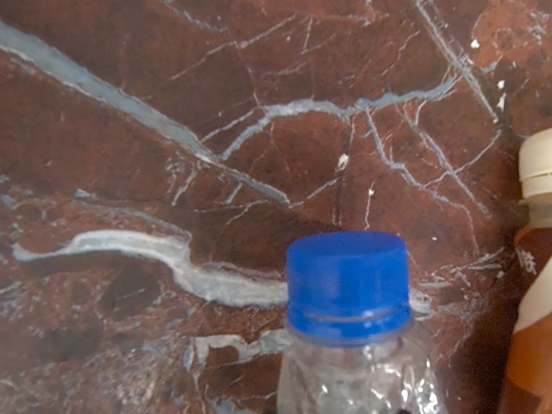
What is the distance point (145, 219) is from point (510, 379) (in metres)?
0.119

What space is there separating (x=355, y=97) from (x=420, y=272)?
5.8cm

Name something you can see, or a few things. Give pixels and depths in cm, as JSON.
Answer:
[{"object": "counter", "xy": [94, 120], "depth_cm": 11.6}, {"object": "blue-capped bottle", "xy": [347, 328], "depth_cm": 7.8}]

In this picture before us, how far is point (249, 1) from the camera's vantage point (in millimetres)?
116

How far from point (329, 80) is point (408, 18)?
0.033 m

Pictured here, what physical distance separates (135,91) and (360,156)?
6.9 cm

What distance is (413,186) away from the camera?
119mm

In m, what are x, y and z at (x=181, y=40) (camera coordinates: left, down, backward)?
(0.026, -0.045, -0.116)

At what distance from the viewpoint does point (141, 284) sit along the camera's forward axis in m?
0.119

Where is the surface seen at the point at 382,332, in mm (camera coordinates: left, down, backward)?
(-24, 26, -78)

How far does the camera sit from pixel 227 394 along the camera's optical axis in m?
0.121

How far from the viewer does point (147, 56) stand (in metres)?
0.116

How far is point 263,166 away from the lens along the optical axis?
0.118 metres

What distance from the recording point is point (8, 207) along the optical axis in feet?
0.384

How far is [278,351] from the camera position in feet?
0.396
